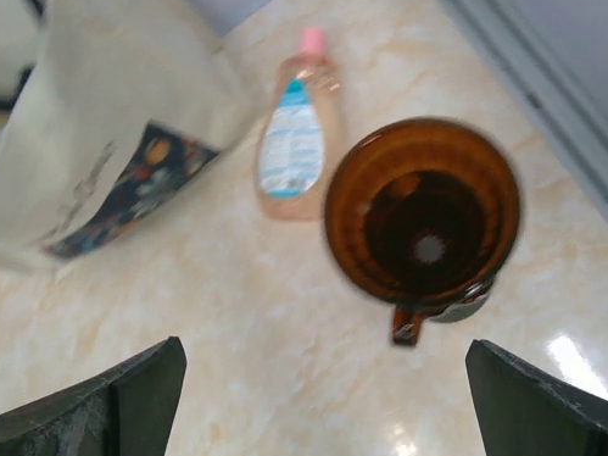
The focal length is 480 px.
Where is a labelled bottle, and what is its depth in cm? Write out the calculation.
Position in the image: (304, 135)
Opposite edges: (282, 218), (326, 55)
Apparent size = √((326 - 282)² + (218 - 55)²) = 169 px
Real size ≈ 17.7 cm
Distance = focal length × real size / apparent size = 480 × 17.7 / 169 = 50.3 cm
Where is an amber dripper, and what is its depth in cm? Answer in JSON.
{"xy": [423, 209], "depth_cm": 31.0}
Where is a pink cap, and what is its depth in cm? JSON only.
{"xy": [314, 38], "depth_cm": 49.7}
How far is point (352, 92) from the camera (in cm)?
51.7
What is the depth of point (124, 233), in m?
0.579
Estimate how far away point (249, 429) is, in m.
0.483
